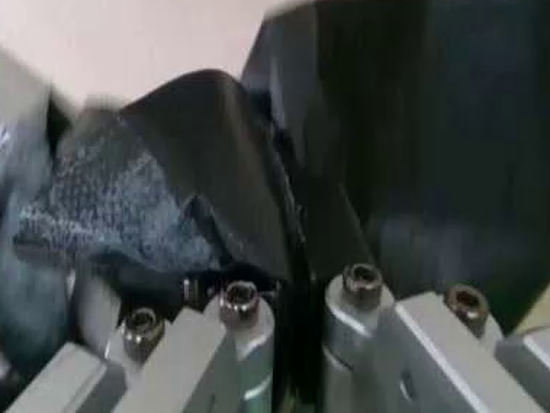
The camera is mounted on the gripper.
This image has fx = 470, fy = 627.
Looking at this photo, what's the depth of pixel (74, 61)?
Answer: Approximately 26.9 inches.
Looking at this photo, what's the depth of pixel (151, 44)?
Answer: Approximately 25.9 inches.
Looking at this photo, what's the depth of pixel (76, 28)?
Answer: Approximately 25.1 inches.
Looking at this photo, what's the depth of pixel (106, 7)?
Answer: Approximately 24.1 inches.
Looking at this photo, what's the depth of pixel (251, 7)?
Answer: Approximately 24.0 inches.
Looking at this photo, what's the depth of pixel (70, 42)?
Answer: Approximately 26.0 inches.
